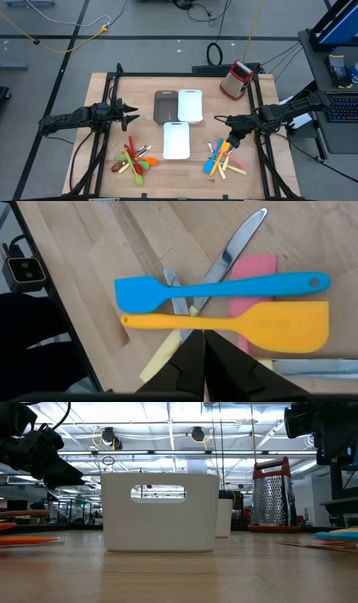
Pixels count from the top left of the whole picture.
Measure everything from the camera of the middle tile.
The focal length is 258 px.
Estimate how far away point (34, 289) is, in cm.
38.9
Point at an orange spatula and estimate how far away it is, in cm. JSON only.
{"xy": [240, 322], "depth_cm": 22.2}
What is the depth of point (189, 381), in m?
0.06
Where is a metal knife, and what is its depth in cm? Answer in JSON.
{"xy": [228, 253], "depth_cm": 23.6}
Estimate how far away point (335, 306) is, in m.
0.20
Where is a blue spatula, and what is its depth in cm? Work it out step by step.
Pixel: (216, 288)
Edge pixels: (116, 295), (324, 290)
Span in pixels = √((324 − 116)² + (295 − 290)²) = 208 px
Actual span ≈ 20.5 cm
Distance from the camera = focal length × actual span ÷ span in pixels = 258 × 20.5 ÷ 208 = 25.4 cm
